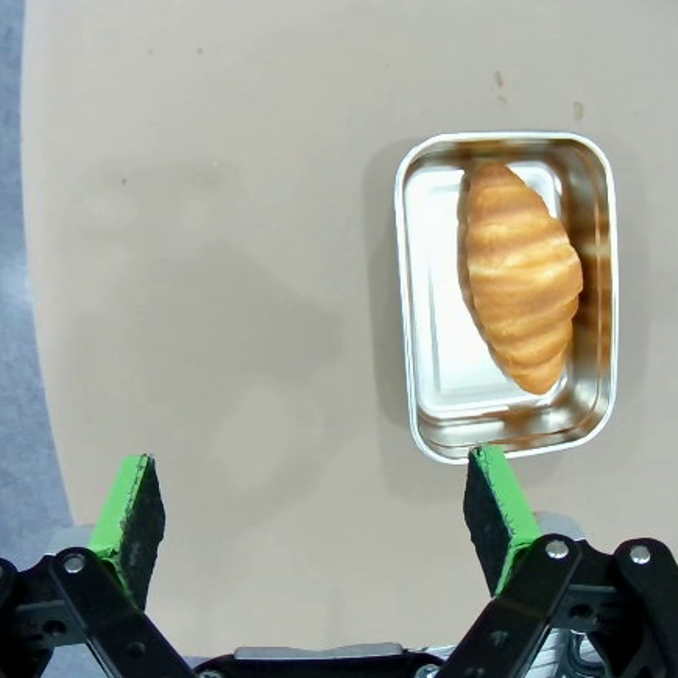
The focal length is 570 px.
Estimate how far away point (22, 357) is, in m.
1.286
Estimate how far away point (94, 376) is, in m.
0.363
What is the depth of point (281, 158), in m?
0.339
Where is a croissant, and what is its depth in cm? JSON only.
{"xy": [518, 257], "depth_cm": 30.4}
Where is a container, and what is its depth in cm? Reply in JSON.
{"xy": [465, 404], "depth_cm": 36.9}
